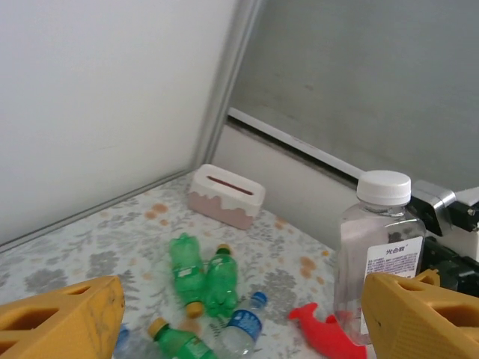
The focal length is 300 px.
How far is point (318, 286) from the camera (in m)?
0.686
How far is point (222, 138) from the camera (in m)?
1.060
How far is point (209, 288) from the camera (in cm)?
53.3
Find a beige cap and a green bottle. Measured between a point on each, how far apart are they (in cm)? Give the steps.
Beige cap: at (155, 327), depth ≈ 43.8 cm
Green bottle: at (188, 272), depth ≈ 53.0 cm
Difference in the image plane ≈ 6.5 cm
Depth difference = 53.0 - 43.8 = 9.2 cm
Distance = √(difference in the image plane² + depth difference²) = √(6.5² + 9.2²) = 11.3 cm
